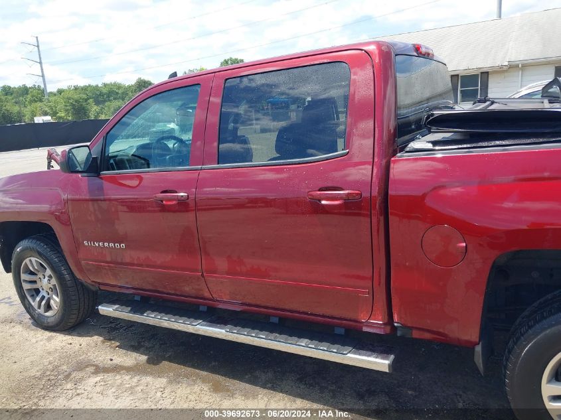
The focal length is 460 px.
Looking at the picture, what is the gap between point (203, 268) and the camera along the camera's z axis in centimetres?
312

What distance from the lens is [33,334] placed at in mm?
4254

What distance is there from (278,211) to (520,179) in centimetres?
127

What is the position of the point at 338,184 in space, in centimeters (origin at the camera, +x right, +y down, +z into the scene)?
(31, -14, 252)

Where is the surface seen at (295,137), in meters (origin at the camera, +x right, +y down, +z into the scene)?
(0.09, -0.43, 2.75)

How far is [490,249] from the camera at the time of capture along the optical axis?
2174 millimetres

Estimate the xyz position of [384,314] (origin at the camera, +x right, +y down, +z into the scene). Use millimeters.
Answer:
(572, 576, 2553)

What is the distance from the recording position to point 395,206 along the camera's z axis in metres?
2.36

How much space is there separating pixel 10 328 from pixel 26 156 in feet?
79.5

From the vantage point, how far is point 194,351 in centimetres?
370

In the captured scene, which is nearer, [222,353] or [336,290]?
[336,290]

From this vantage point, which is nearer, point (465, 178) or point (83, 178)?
point (465, 178)

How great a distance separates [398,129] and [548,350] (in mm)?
1315

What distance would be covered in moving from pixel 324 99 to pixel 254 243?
96cm

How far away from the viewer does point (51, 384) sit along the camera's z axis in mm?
3389

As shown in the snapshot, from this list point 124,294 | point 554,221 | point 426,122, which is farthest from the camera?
point 124,294

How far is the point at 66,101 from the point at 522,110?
7581cm

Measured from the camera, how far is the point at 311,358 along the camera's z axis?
3.45 m

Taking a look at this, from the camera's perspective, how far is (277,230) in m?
2.74

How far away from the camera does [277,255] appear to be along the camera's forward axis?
279 centimetres

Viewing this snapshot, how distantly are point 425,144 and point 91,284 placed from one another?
295 cm

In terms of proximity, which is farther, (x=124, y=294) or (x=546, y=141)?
(x=124, y=294)

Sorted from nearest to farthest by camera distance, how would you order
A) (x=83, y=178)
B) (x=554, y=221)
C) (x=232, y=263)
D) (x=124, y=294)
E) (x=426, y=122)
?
1. (x=554, y=221)
2. (x=426, y=122)
3. (x=232, y=263)
4. (x=83, y=178)
5. (x=124, y=294)
